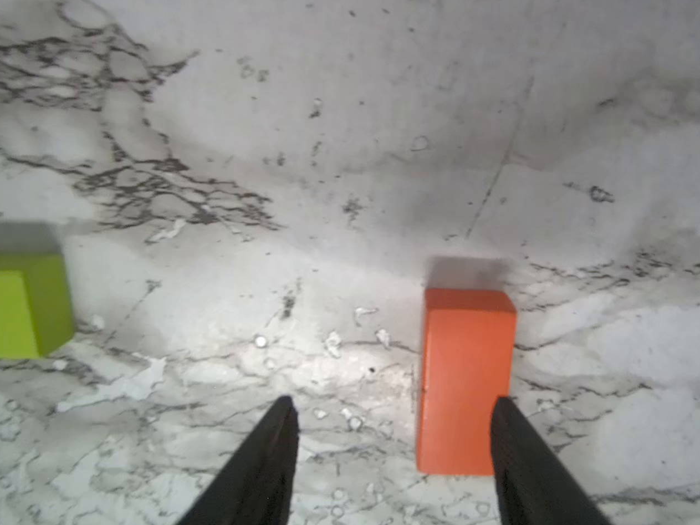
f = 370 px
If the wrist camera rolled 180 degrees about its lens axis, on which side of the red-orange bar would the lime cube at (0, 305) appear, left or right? Right.
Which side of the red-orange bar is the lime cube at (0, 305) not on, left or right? Right.
